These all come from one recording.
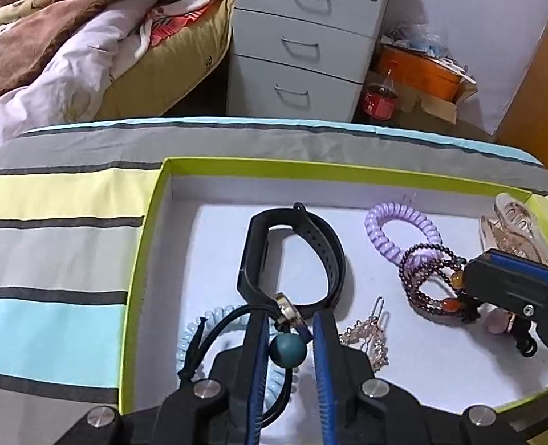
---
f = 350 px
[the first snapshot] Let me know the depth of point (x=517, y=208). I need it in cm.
20.6
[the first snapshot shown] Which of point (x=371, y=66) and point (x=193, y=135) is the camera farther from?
point (x=371, y=66)
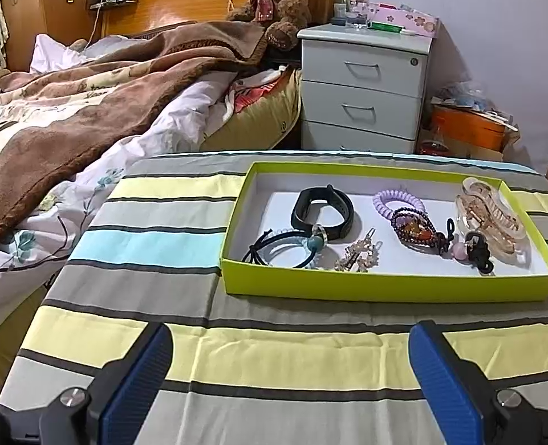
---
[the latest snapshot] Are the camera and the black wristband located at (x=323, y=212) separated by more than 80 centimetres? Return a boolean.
false
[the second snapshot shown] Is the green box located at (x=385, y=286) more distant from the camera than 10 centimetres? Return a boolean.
true
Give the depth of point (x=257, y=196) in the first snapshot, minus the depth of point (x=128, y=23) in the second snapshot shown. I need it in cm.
-149.0
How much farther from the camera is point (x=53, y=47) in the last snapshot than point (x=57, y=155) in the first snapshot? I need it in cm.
124.7
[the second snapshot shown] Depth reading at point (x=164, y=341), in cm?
10.2
